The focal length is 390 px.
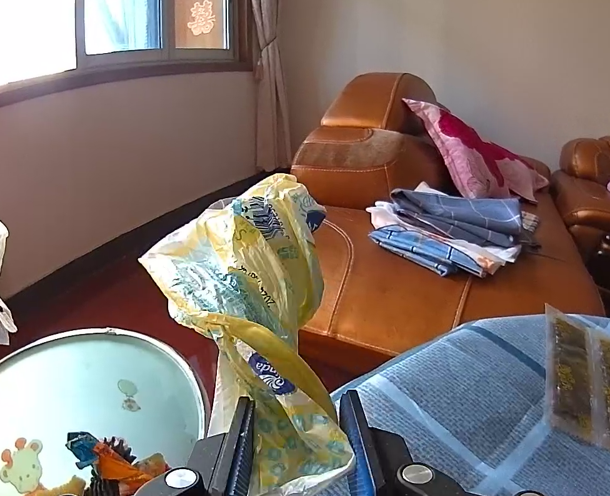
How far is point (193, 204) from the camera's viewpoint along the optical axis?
2213mm

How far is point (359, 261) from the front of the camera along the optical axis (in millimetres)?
891

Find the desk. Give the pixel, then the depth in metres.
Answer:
[454,420], 0.196 metres

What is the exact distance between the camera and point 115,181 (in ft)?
5.468

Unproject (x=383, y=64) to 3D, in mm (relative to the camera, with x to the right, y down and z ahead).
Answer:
(528, -1257, 2378)

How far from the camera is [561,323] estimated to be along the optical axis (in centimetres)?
26.2

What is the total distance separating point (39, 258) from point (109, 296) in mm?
356

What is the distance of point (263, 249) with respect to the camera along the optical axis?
0.464 ft

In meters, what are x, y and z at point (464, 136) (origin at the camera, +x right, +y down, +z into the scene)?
(0.603, -0.441, 1.346)

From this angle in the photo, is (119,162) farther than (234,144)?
No

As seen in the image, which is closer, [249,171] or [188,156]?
[188,156]

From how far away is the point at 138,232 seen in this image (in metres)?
1.846

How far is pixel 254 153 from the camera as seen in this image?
2.664m

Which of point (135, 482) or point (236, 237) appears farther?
point (135, 482)

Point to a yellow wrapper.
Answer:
[249, 298]

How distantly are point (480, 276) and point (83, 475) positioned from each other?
2.647 ft

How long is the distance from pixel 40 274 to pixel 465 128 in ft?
6.017

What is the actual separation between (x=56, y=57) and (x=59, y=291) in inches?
40.56

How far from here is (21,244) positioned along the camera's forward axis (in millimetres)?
1245
